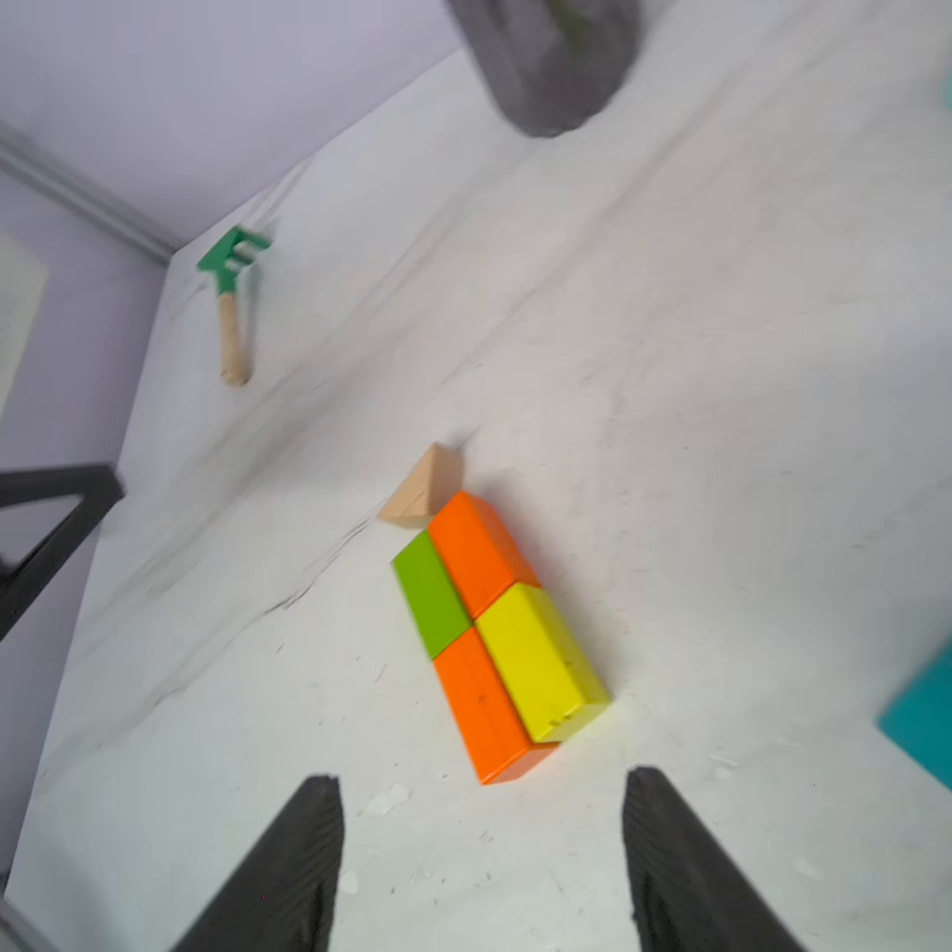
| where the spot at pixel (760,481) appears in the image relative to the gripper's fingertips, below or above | above |
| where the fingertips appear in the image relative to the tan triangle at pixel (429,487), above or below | below |
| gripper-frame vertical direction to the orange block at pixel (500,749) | down |
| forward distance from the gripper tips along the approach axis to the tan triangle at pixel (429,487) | 21.9 centimetres |
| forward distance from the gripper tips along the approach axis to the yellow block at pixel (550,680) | 11.8 centimetres |
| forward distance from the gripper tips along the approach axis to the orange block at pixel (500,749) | 10.8 centimetres |
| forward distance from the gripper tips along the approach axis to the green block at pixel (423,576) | 18.4 centimetres |
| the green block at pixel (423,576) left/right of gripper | left |
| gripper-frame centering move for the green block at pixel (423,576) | left 3.1 centimetres, then down 8.7 centimetres |
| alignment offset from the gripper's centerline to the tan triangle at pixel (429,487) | left 2.9 centimetres, then down 5.4 centimetres |
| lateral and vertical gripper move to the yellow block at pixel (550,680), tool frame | right 3.0 centimetres, then down 9.0 centimetres |
